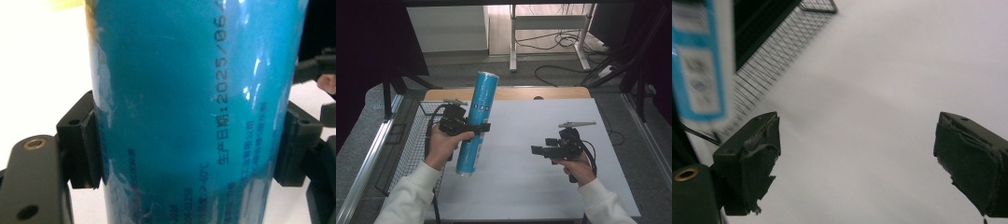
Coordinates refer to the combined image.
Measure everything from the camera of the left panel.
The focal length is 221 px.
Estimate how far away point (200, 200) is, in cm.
6.9
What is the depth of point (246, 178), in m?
0.072
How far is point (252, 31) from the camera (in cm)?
5.6
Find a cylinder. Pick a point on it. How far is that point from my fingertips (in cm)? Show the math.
Where the fingertips would meet: pixel (177, 112), depth ≈ 10.8 cm
Cylinder: pixel (191, 121), depth ≈ 6.2 cm
Forward = object depth − fingertip depth = 6.2 − 10.8 = -4.6 cm
Right of the fingertips ≈ 0.2 cm
Down from the fingertips ≈ 0.5 cm
Straight-line distance = √(forward² + right² + down²) = √((-4.6)² + 0.2² + 0.5²) = 4.6 cm
